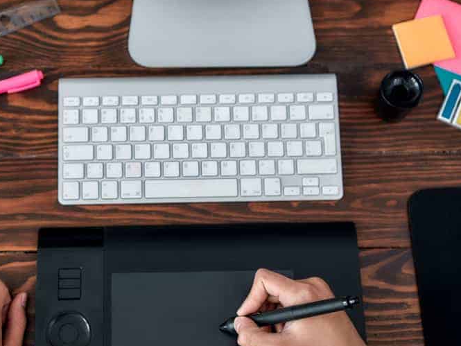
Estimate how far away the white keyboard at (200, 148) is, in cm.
79.6
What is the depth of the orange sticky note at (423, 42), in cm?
86.1
